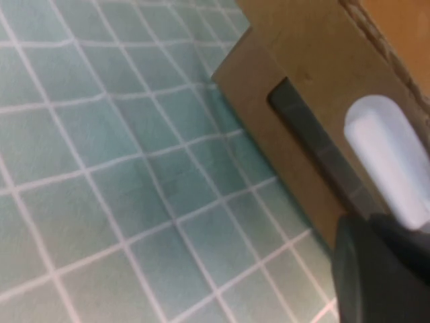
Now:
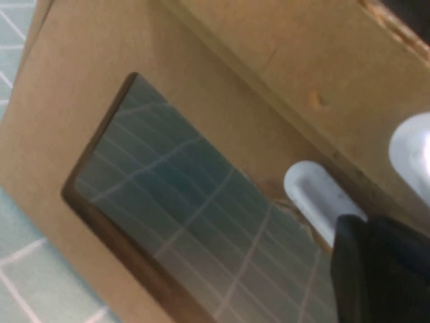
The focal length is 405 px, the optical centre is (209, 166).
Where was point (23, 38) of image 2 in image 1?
[215, 5]
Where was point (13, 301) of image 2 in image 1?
[229, 158]
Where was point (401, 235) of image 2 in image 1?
on the gripper
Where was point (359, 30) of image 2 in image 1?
out of view
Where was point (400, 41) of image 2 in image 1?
moved
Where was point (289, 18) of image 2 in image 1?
out of view
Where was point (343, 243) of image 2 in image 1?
on the gripper
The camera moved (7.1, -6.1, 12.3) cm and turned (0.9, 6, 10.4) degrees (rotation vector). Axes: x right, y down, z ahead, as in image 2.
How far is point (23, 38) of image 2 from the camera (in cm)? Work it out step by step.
In image 1: (215, 5)
Lens distortion: small
Without the rotation = (215, 5) rotated by (-0.9, -6, -10.4) degrees = (144, 16)
Disparity in x = 144 - 23 = 121 px
Pixels from centre = 144 - 209 = -65 px
Depth = (focal length * move right - pixels from centre * move ahead) / disparity = (405 * 7.1 - (-65) * 12.3) / 121 = (2875.5 - (-799.5)) / 121 = 3675 / 121 = 30.4 cm
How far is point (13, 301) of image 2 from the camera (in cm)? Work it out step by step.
In image 1: (229, 158)
Lens distortion: small
Without the rotation = (229, 158) rotated by (-0.9, -6, -10.4) degrees = (186, 165)
Disparity in x = 186 - 13 = 173 px
Pixels from centre = 186 - 209 = -23 px
Depth = (focal length * move right - pixels from centre * move ahead) / disparity = (405 * 7.1 - (-23) * 12.3) / 173 = (2875.5 - (-282.9)) / 173 = 3158.4 / 173 = 18.3 cm
